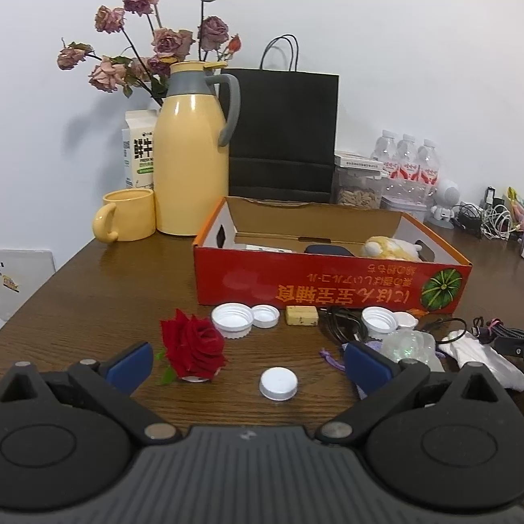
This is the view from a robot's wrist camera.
Prompt: Tell me the distance from the camera to the yellow mug. Reply in plain English.
Response: The yellow mug sits about 480 mm away.

Prompt: how wide would u say the cap seen at x=279, y=383 is
Reply in plain English.
Response: 29 mm wide.

